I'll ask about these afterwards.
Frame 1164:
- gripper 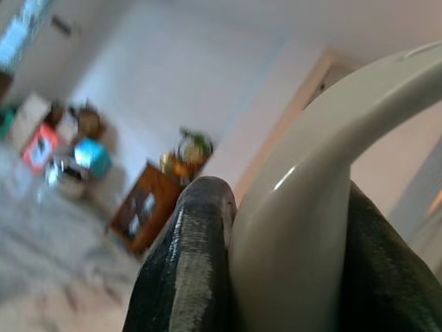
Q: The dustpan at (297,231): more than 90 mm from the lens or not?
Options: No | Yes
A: No
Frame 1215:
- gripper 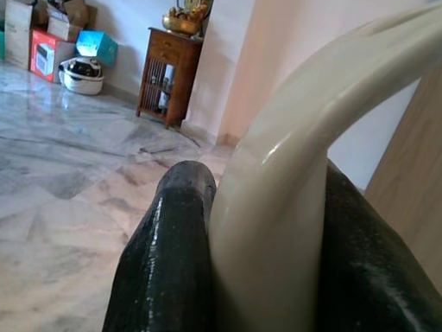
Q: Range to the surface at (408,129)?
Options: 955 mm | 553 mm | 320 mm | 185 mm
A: 955 mm
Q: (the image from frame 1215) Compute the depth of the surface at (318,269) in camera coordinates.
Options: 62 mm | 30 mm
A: 62 mm
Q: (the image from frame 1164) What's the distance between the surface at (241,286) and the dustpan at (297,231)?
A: 14 mm
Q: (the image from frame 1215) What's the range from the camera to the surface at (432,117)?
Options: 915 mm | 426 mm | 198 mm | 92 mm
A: 915 mm
